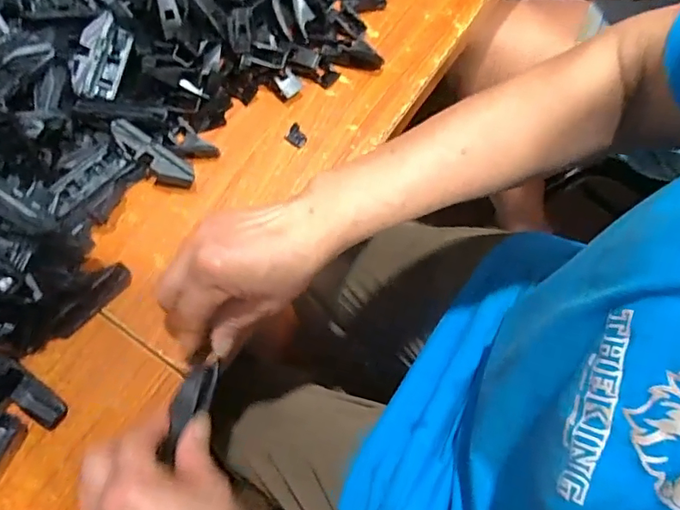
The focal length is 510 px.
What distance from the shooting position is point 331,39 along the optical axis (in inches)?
18.15

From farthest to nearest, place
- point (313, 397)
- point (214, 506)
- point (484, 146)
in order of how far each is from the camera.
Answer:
point (313, 397)
point (484, 146)
point (214, 506)

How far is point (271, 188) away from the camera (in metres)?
0.417

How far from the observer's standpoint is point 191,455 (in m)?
0.317

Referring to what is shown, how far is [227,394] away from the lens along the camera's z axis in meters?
0.610

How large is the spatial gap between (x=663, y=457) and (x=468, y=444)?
0.722 ft

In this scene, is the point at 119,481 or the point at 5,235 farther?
the point at 5,235

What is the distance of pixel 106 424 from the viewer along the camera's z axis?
0.361 m

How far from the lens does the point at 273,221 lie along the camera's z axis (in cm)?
32.8

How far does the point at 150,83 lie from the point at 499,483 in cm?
40.0

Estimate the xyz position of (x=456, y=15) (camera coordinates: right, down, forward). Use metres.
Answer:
(0.106, -0.218, 0.470)

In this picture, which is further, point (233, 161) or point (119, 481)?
point (233, 161)

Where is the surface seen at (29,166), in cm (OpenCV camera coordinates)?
(-22.8, -6.5, 36.9)

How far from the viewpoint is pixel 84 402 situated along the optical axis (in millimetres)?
370

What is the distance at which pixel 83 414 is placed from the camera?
367 millimetres

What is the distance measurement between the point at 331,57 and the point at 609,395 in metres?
0.343

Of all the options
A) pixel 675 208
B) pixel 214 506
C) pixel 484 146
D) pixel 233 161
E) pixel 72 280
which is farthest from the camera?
pixel 233 161

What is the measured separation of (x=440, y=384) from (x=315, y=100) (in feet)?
0.911

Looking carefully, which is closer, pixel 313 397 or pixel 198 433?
pixel 198 433

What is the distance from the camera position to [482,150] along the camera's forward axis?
1.052 ft

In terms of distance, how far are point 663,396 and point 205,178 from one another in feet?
1.137

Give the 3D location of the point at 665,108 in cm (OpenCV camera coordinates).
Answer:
(18.3, -8.2, 29.0)

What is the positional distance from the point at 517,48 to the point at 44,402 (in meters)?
0.579
